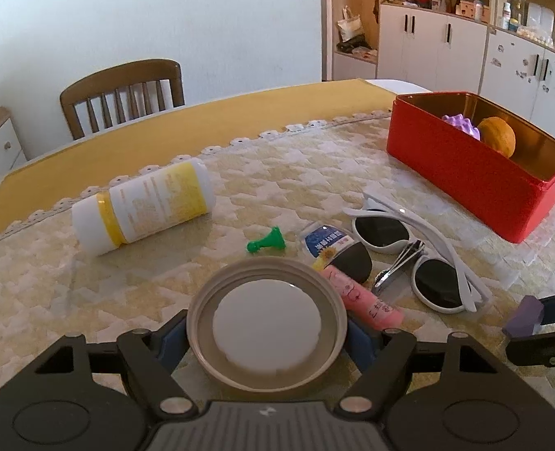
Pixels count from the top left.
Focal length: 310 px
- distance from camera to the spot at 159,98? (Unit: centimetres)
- 89.2 cm
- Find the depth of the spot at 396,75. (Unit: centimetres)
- 221.2 cm
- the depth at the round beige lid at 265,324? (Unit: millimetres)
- 129 mm
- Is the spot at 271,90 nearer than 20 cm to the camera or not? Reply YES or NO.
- NO
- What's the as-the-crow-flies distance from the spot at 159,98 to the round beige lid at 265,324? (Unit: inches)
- 38.2 in
